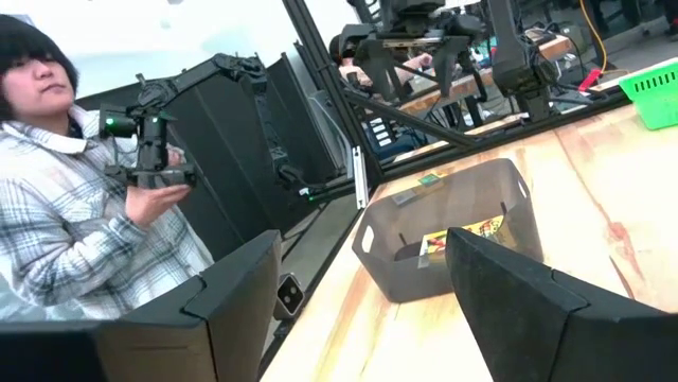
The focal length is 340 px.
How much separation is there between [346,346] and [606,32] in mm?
4246

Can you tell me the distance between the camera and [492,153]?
0.663 m

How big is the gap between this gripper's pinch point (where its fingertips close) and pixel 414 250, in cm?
37.1

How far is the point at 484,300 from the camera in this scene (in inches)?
3.51

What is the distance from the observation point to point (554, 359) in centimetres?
6.6

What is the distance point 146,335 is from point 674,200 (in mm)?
461

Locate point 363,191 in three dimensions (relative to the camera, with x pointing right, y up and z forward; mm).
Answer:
(56, 1, 699)

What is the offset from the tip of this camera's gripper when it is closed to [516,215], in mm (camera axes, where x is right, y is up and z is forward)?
(162, -4, 220)

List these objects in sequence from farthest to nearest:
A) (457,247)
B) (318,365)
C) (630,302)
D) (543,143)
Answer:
(543,143)
(318,365)
(457,247)
(630,302)

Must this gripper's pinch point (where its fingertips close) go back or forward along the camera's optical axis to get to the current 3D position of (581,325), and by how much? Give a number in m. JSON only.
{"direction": "back", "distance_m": 0.049}

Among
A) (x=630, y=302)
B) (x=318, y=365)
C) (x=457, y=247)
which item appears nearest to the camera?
(x=630, y=302)

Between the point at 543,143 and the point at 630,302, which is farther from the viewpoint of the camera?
the point at 543,143

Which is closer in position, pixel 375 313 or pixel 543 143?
pixel 375 313

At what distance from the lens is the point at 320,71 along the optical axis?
2.294 ft

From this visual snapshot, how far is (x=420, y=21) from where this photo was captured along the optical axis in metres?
0.451

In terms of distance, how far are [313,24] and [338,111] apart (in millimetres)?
176

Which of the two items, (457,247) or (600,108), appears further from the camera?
(600,108)

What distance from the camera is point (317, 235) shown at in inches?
27.04

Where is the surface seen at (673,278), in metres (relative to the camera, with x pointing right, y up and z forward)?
(0.258, -0.066, 0.263)

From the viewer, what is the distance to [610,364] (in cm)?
5.1

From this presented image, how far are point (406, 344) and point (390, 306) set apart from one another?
0.210ft

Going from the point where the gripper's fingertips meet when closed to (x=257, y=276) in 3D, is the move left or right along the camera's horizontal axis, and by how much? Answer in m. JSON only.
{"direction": "left", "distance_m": 0.028}

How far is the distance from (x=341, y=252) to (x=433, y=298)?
0.228 metres

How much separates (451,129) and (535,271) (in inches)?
26.94

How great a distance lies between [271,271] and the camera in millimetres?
90

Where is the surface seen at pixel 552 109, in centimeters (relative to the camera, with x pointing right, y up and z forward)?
(40.6, 15.4, 64.4)

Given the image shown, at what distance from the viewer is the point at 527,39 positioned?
60.1 centimetres
